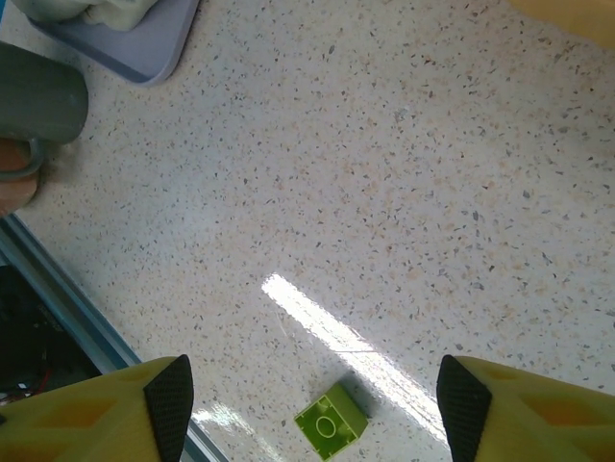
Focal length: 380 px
(1) If a flashlight at the cup @ (38, 96) were aimed straight at the green lego @ (332, 422), which way across the photo would its beam point, left or right?
a) left
b) right
Solution: b
(2) If the cup @ (38, 96) tows the green lego @ (332, 422) behind it, which way is the pair heading in the image, right or left?
a) right
b) left
Solution: b
(3) Hooking the tray @ (144, 43) and towing it rightward across the picture would take it which way, toward the centre or away from the centre?
a) away from the centre
b) toward the centre
Solution: b
